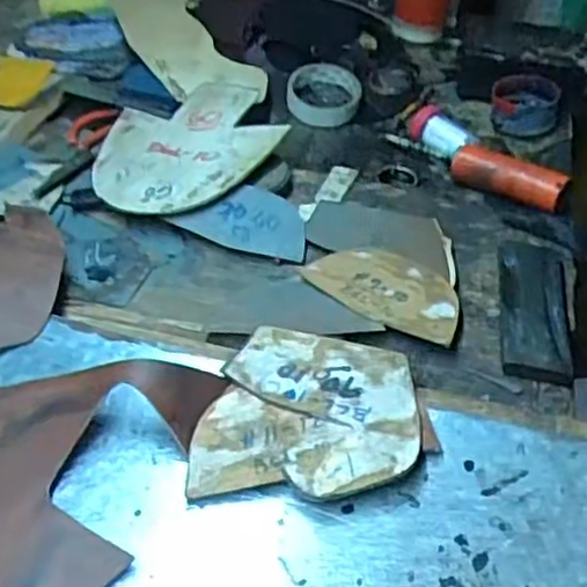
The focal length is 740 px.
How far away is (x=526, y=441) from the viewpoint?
0.487 metres

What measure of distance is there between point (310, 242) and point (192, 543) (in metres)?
0.302

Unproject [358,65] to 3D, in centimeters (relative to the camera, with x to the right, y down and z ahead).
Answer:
(8.1, -28.4, 91.7)

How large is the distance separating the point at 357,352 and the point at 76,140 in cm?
41.9

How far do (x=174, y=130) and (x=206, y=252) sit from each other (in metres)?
0.168

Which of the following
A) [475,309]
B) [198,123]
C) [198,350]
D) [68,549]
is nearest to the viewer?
[68,549]

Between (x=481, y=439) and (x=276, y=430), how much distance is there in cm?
13.5

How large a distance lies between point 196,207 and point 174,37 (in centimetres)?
31.8

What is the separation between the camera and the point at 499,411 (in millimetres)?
510

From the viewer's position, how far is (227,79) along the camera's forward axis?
0.819 m

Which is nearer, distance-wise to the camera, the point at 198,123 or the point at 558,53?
the point at 198,123

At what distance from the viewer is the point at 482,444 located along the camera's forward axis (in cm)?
48.8

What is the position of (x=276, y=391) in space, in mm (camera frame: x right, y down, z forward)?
(-12, 67, 513)

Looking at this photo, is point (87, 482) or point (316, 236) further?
point (316, 236)

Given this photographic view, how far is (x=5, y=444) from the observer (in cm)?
49.4

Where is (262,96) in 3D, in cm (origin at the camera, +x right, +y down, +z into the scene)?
(-3.4, -21.7, 81.4)

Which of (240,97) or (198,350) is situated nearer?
(198,350)

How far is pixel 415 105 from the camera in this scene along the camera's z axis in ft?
2.871

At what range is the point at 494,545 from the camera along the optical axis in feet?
1.448

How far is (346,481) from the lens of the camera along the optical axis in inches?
18.08

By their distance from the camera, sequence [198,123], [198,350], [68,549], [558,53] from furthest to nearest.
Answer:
[558,53] → [198,123] → [198,350] → [68,549]

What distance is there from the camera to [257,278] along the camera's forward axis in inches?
25.50

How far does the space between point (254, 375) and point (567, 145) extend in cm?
51.0
